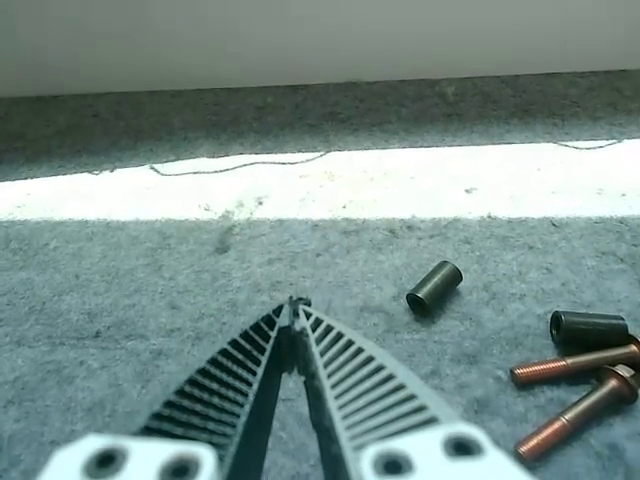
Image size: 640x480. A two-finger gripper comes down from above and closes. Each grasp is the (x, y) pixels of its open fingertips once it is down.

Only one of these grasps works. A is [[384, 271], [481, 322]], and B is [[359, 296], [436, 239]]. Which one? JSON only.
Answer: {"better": "A", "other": "misses"}

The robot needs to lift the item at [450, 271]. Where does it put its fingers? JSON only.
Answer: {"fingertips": [[408, 275], [460, 311]]}

